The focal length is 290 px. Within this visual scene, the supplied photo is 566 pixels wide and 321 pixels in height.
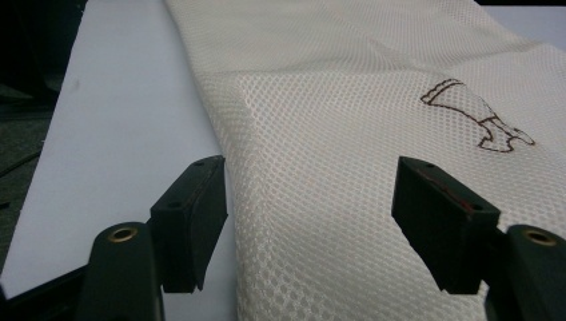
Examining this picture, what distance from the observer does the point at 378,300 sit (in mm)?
121

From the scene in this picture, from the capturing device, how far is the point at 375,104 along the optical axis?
0.718 feet

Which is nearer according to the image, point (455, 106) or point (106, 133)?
point (106, 133)

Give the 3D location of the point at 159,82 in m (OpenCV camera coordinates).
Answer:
(-0.088, -0.056, 0.205)

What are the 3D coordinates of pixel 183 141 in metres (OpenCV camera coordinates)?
(-0.058, -0.011, 0.169)

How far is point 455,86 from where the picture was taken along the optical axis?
0.720 ft

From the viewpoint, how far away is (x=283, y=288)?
11.8cm

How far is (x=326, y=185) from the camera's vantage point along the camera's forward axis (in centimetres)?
16.1

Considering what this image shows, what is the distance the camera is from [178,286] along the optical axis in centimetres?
7.0

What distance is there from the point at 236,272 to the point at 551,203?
174 millimetres

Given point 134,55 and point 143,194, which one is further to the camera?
point 134,55

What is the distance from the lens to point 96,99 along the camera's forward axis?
7.25 inches

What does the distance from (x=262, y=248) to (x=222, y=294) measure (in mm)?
24

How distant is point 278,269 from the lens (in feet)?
0.402

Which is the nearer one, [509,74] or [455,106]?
[455,106]

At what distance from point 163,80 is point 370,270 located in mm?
181

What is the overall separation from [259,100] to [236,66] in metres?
0.056

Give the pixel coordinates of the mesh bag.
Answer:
(334, 134)
